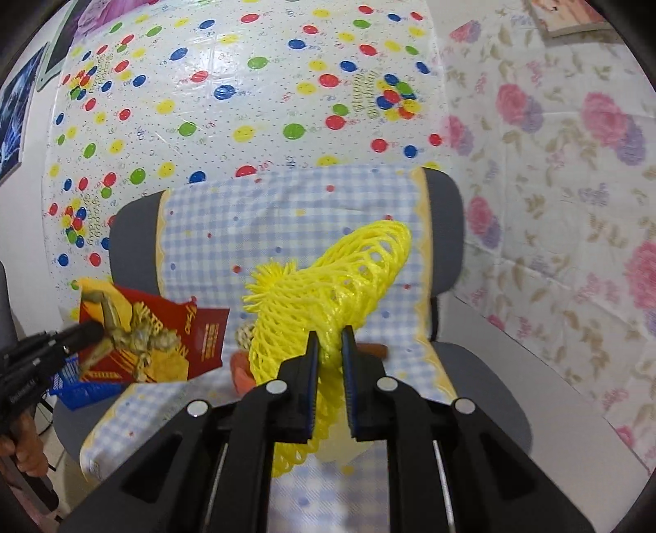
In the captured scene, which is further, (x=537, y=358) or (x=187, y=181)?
(x=187, y=181)

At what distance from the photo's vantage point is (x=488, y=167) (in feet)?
1.683

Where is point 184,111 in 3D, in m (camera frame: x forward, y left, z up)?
(0.457, 0.357, 0.416)

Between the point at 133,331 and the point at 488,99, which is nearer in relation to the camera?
the point at 133,331

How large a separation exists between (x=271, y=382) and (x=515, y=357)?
0.665 m

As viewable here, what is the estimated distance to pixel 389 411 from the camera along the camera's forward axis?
0.231ft

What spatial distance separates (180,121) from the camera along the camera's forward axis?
465 mm

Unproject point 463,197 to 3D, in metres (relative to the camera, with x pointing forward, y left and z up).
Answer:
(0.640, -0.399, 0.235)

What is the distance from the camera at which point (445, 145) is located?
621 mm

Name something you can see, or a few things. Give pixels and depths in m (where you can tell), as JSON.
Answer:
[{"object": "wrapper", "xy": [163, 340], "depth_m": 0.189}, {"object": "yellow foam fruit net", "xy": [328, 287]}]

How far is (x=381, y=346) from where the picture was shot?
44.3cm

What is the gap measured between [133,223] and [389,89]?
0.746m

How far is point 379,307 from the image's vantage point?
19.55 inches

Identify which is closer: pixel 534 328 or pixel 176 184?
pixel 534 328

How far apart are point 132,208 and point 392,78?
76.8cm

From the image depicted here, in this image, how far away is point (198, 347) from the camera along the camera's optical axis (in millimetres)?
227

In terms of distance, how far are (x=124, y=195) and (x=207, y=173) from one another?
0.845ft

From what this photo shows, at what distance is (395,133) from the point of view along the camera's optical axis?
583 mm
